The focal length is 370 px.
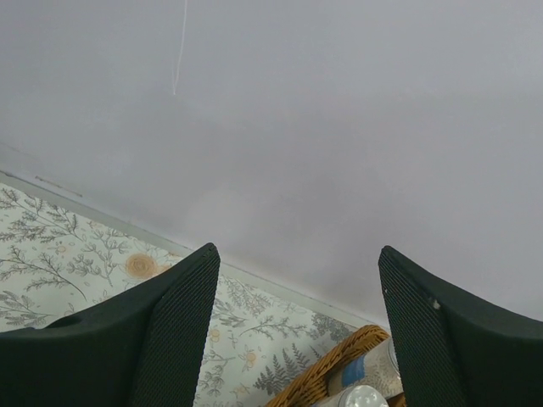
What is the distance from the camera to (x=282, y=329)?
54.2 centimetres

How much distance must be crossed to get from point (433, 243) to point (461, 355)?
46.1 cm

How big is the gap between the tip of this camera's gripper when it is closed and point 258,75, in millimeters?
273

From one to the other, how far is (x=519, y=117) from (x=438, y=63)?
4.28 inches

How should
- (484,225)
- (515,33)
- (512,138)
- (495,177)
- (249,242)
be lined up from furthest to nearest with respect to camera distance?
(249,242)
(484,225)
(495,177)
(512,138)
(515,33)

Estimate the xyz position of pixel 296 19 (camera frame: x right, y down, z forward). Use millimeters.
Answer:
(24, -168, 332)

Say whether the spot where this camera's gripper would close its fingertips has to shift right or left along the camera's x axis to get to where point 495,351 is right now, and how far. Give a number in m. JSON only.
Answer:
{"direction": "right", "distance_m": 0.026}

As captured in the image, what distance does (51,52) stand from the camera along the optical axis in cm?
40.2

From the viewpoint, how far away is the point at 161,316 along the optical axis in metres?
0.09

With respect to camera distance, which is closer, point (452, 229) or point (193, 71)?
point (193, 71)

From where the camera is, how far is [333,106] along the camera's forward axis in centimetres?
38.2

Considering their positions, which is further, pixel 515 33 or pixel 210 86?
pixel 210 86

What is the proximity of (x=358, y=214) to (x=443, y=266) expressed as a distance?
16.6cm

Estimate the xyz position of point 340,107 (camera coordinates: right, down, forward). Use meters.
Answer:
(0.074, -0.102, 0.381)

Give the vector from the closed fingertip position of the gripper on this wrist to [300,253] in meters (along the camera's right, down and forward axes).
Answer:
(0.033, 0.055, 0.401)

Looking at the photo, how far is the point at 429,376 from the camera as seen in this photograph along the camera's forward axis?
0.09m

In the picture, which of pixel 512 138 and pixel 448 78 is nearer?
pixel 448 78

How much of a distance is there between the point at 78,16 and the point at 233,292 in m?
0.38

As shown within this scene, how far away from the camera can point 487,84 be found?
33.6 cm

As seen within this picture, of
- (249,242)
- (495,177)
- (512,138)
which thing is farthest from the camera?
(249,242)

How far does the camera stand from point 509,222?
0.44 metres

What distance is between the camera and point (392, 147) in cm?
40.2

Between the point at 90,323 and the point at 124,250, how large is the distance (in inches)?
18.74

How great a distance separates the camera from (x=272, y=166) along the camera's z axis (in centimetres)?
44.9

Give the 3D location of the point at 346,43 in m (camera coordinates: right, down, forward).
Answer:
(0.071, -0.150, 0.337)

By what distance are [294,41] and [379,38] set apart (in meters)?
0.08

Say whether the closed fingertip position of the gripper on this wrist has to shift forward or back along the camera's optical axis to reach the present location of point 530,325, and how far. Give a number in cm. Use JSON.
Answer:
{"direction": "back", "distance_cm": 8.0}
